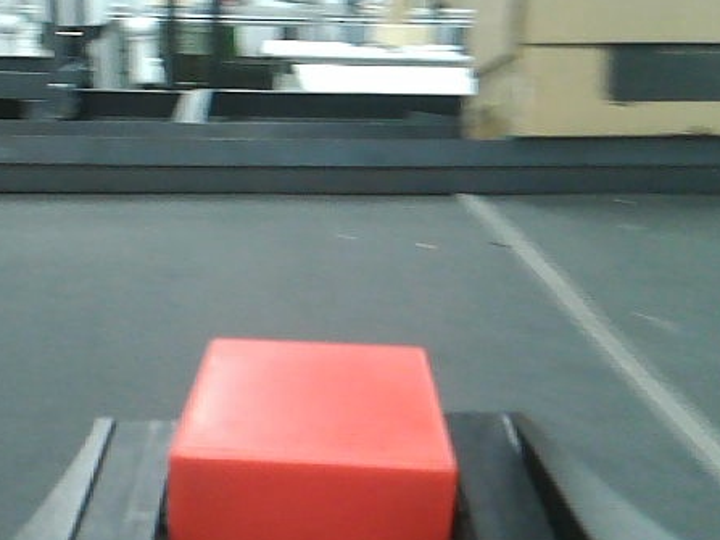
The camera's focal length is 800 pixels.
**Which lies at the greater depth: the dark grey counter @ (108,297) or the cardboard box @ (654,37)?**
the cardboard box

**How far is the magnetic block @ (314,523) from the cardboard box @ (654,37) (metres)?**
1.07m

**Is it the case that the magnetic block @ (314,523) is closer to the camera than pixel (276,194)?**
yes

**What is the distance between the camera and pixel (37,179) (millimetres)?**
1037mm

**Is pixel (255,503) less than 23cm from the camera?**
yes

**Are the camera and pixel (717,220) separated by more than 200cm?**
no

